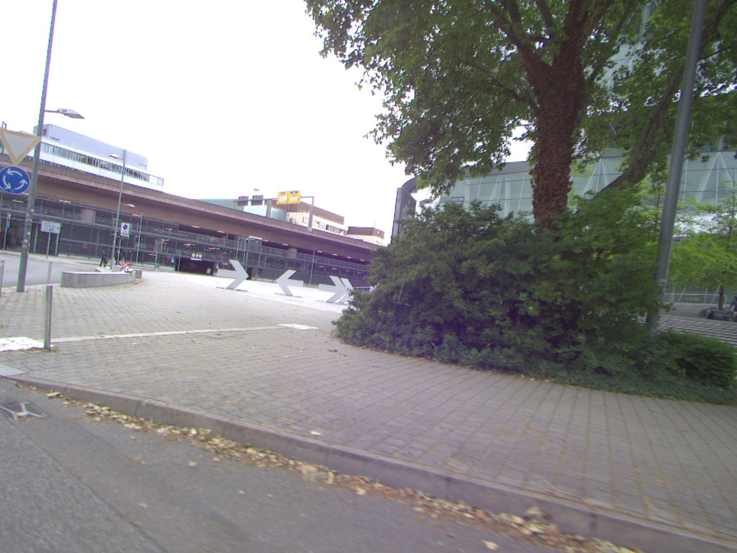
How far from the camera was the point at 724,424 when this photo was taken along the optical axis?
22.1 feet

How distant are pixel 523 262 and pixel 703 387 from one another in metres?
4.36

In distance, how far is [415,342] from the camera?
31.2 ft

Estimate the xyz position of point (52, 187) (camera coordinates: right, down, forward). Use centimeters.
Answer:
(-4542, -1233, 6341)

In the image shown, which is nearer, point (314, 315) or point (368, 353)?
point (368, 353)

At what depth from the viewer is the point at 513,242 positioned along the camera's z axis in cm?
1041

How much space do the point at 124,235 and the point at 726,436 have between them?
129 ft

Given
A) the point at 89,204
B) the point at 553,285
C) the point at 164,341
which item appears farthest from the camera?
the point at 89,204

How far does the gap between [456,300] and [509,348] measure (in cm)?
145

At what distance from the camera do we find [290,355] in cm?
746

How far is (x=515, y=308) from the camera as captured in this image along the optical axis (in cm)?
1117

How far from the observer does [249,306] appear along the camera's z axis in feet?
56.8

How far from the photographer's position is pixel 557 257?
9550 millimetres

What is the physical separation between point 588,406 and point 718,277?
35.1m

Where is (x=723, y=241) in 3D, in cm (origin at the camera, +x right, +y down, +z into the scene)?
(2542, -236, 3403)

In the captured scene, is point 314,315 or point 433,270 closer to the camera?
point 433,270

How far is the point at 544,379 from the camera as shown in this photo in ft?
28.3

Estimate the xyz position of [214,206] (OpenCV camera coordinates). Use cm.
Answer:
(-2676, -1167, 7785)

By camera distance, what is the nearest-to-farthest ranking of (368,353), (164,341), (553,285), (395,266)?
1. (164,341)
2. (368,353)
3. (553,285)
4. (395,266)

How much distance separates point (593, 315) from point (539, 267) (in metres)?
1.70

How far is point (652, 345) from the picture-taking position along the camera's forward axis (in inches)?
403

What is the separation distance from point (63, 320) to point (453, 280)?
8.10 metres

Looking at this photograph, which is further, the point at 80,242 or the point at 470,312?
the point at 80,242
